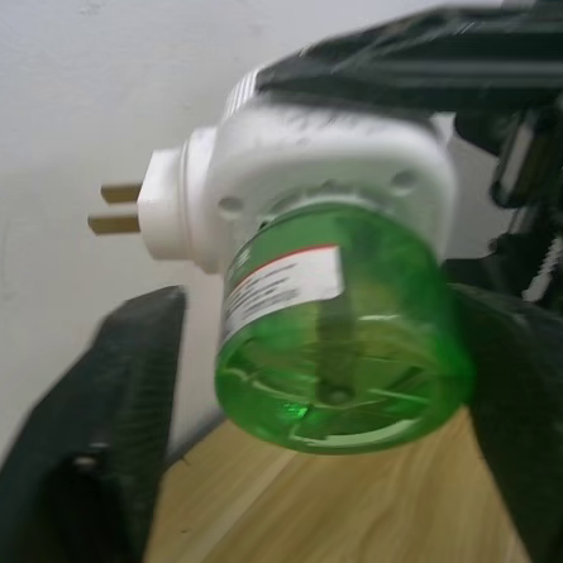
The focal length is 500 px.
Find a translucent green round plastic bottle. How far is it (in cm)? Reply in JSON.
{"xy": [343, 359], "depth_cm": 7.7}
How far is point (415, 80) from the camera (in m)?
0.09
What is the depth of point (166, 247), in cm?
10.1
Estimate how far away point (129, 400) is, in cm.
6.3
